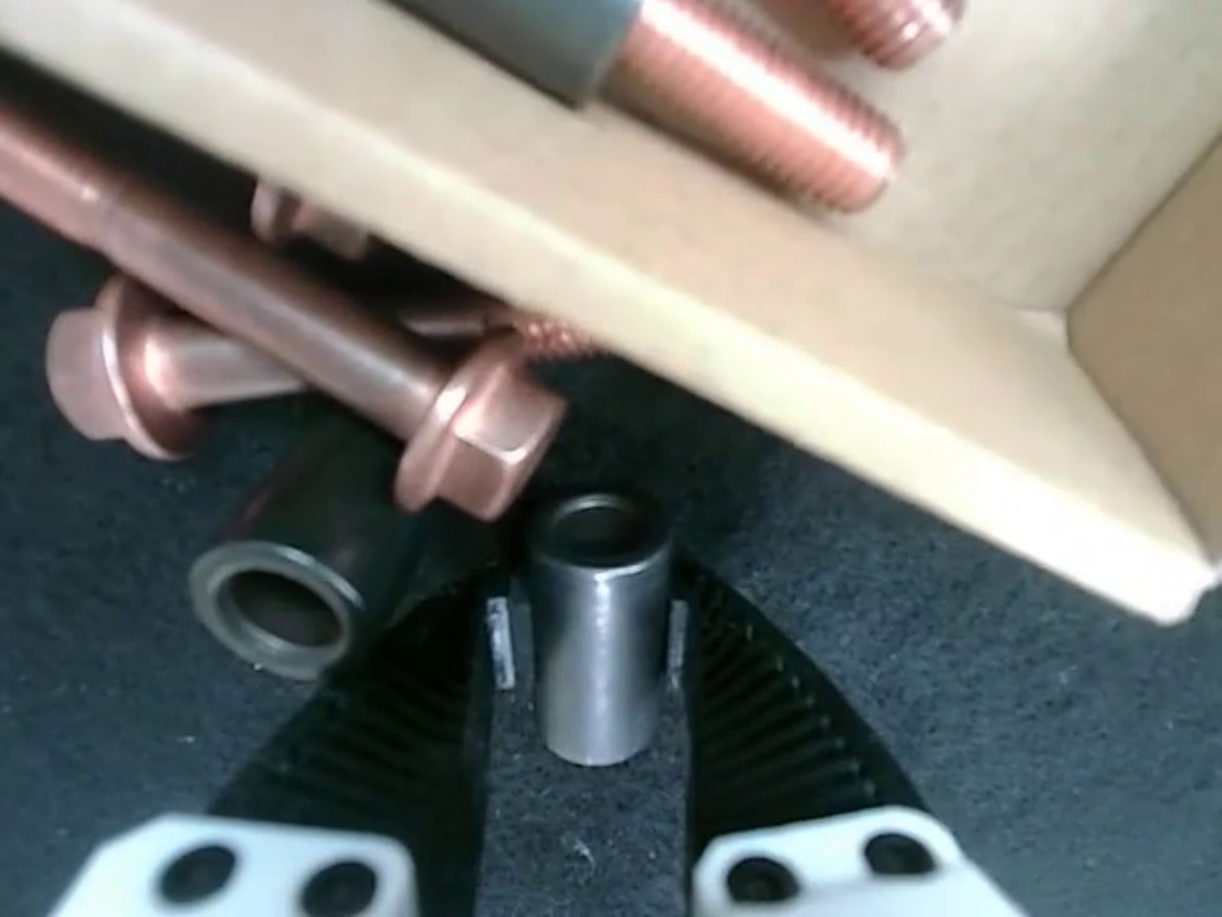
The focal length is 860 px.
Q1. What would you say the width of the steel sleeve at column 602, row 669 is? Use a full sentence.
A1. The real-world width of the steel sleeve at column 602, row 669 is close to 0.8 in.

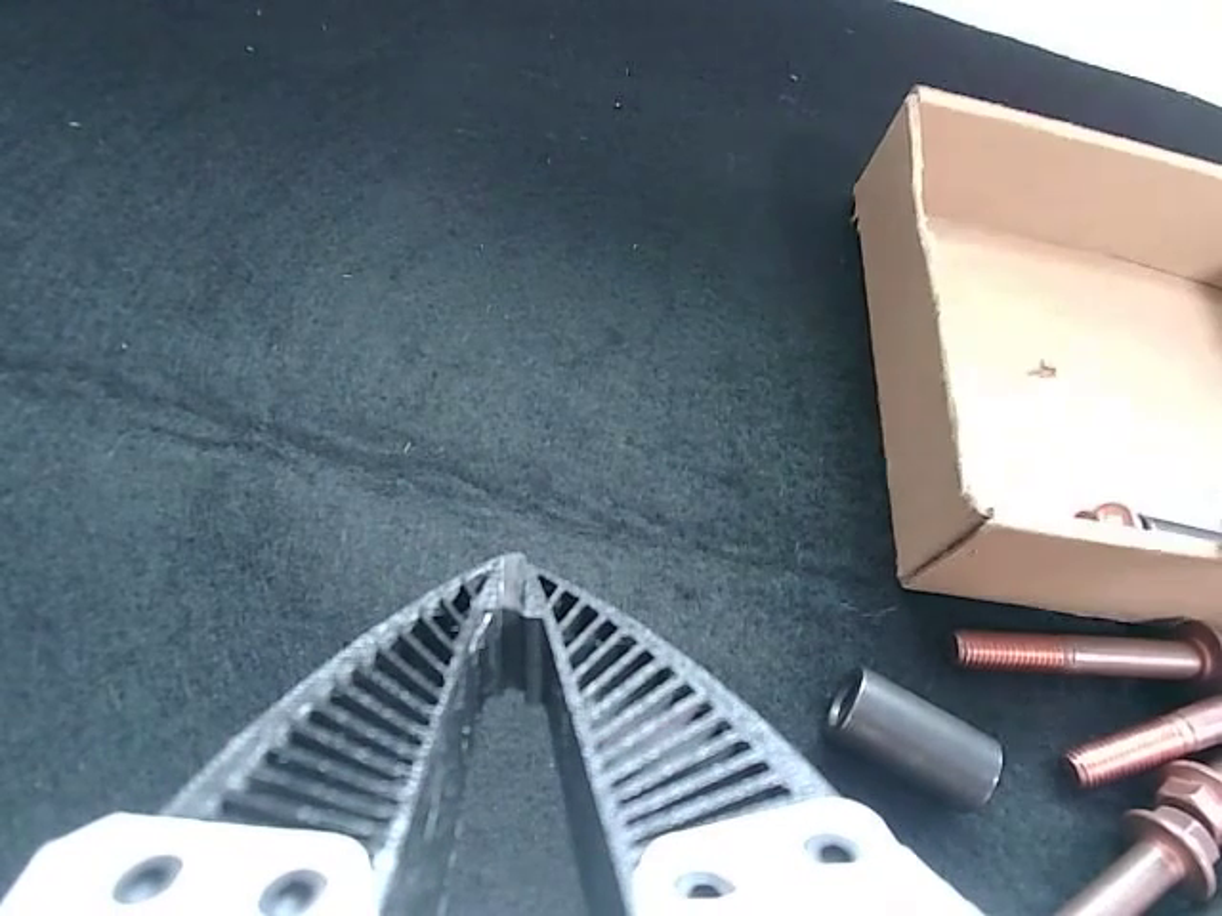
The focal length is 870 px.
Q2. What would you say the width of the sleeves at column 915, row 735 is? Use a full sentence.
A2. The real-world width of the sleeves at column 915, row 735 is close to 0.6 in.

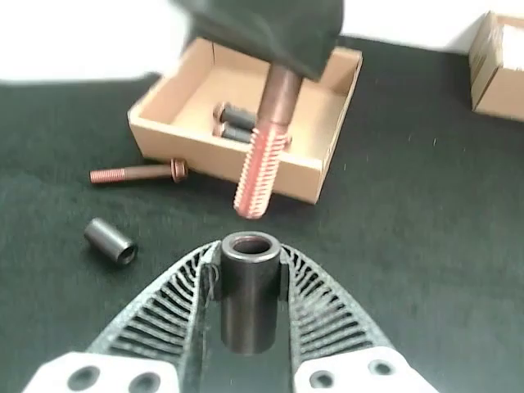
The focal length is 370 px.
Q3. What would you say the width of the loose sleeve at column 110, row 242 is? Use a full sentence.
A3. The real-world width of the loose sleeve at column 110, row 242 is close to 0.7 in.

